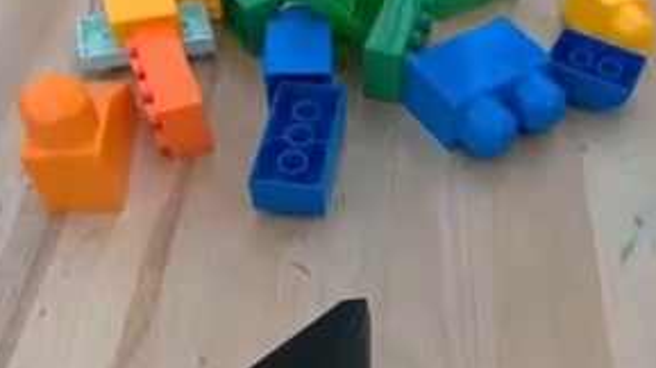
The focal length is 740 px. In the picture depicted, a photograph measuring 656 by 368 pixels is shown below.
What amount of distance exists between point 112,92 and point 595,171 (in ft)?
0.730

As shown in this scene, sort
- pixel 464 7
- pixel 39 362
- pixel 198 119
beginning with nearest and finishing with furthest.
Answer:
pixel 39 362
pixel 198 119
pixel 464 7

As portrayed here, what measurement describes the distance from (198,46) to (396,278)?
0.161 meters

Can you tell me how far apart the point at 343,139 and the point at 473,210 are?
2.85 inches

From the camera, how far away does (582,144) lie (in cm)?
35.3

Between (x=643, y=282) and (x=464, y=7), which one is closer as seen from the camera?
(x=643, y=282)

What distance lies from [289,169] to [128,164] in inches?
2.99

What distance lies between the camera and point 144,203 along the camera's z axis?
34.0 centimetres

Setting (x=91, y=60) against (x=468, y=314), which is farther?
(x=91, y=60)

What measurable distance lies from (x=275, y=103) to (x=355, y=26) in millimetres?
67

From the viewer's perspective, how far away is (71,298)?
1.017ft

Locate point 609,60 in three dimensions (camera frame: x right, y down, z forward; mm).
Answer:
(142, -63, 356)

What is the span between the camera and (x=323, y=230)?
0.326 meters

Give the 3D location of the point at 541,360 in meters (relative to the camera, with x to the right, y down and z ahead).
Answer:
(0.084, 0.070, 0.280)

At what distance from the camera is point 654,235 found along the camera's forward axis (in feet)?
1.036

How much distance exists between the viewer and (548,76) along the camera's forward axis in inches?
13.80

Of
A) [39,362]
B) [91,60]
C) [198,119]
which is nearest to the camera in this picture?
[39,362]

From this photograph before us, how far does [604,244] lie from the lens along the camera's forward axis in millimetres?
314

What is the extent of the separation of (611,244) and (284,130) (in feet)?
0.509

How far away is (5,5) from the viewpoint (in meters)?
0.430

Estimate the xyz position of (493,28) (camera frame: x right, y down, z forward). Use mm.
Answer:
(83, -78, 361)

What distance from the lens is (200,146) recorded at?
353 millimetres

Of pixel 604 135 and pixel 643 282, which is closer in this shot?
pixel 643 282
